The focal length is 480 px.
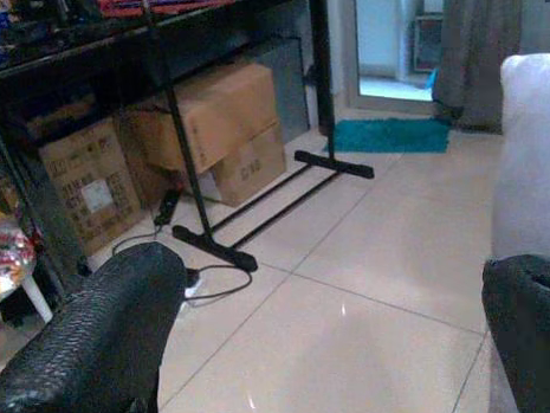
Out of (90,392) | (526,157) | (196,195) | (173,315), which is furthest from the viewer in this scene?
(196,195)

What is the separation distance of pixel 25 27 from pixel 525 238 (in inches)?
50.60

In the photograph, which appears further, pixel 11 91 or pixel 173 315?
pixel 11 91

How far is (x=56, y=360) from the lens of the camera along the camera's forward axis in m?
0.063

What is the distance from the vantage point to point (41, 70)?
41.15 inches

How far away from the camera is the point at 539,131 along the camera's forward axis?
0.324m

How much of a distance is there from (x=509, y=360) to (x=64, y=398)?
8.0cm

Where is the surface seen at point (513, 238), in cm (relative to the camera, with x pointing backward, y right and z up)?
(-34.2, 17.4, -2.3)

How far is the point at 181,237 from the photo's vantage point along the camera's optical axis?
5.086 feet

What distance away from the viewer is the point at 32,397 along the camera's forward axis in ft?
0.192

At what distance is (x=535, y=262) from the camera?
0.276 ft

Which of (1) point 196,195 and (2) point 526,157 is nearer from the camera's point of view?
(2) point 526,157

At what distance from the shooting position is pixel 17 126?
104.6cm

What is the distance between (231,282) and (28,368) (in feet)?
4.302

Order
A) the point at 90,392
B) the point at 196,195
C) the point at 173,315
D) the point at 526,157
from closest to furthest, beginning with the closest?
the point at 90,392 → the point at 173,315 → the point at 526,157 → the point at 196,195

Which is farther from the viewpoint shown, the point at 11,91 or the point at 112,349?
the point at 11,91

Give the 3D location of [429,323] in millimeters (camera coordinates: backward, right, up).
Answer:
(-1123, 371, -279)

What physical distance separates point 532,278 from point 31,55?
3.899ft

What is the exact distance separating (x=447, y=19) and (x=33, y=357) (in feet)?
6.203

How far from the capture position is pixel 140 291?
3.08 inches

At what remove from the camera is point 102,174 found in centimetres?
153.5

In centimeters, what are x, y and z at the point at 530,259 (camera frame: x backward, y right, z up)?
(-8.7, 4.7, -1.0)

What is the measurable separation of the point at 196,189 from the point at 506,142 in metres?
1.114
